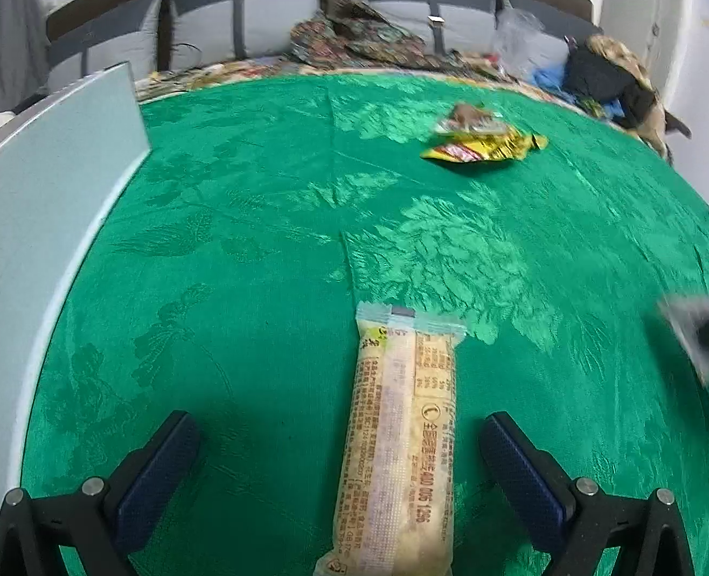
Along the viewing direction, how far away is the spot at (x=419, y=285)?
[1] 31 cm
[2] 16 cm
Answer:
2
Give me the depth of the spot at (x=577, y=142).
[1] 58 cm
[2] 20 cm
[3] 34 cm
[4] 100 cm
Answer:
3
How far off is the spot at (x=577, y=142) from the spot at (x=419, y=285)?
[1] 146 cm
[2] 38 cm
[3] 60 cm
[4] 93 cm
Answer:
2
